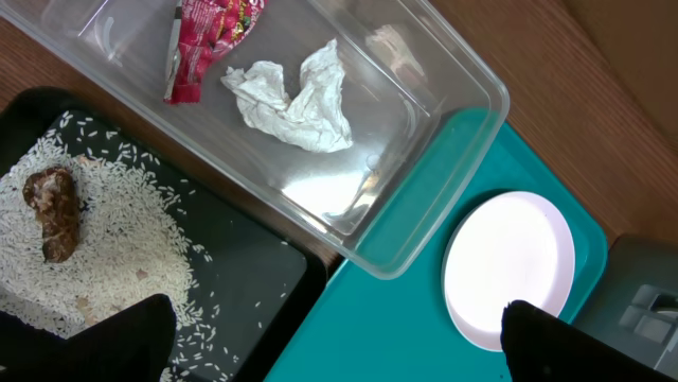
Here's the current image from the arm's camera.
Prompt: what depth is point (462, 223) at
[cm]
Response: 37.2 centimeters

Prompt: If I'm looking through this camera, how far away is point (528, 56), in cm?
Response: 40.9 centimeters

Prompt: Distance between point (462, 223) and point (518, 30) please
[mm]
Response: 240 millimeters

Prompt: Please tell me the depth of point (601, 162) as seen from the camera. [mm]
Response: 454 millimeters

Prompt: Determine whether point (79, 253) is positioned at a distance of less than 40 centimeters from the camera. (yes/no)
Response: yes

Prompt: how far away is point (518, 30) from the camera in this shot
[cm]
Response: 40.2 centimeters

